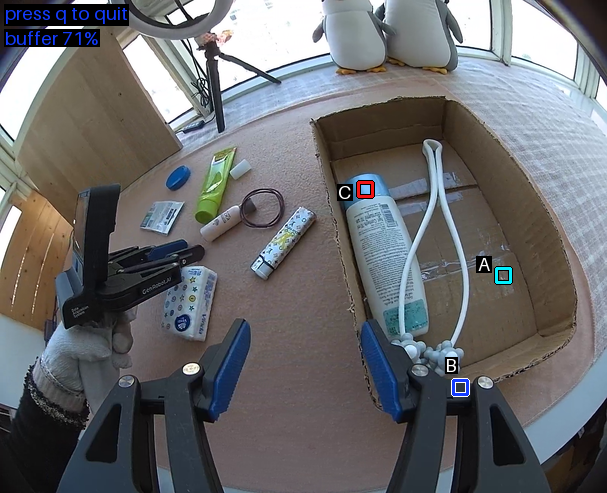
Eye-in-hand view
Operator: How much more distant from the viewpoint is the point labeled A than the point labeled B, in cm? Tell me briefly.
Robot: It's 8.8 cm farther away.
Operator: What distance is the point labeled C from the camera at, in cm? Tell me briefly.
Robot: Roughly 19.0 cm.
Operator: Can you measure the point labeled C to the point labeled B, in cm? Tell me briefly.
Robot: They're about 16.8 cm apart.
